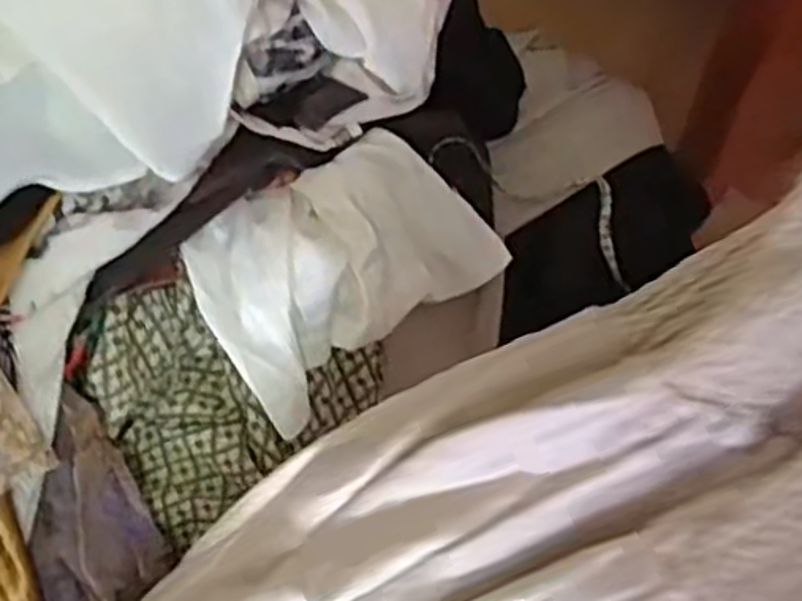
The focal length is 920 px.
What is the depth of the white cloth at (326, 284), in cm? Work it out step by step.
Edge pixels: (225, 352), (443, 180)
Real span ≈ 18.7 cm
Span in the image = √((443 - 225)² + (352 - 180)²) = 278 px
Distance from the camera = focal length · real span / span in the image = 920 · 18.7 / 278 = 61.9 cm
